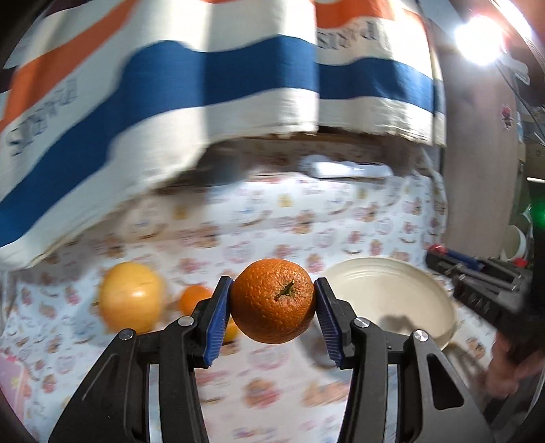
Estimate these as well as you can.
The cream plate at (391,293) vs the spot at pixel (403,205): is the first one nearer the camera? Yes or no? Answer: Yes.
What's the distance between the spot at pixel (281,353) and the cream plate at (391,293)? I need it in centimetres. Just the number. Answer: 17.5
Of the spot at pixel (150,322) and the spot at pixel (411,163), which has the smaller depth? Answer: spot at pixel (150,322)
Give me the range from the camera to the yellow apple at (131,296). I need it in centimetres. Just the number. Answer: 16.4
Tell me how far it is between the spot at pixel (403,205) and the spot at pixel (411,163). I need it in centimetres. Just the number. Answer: 9.5
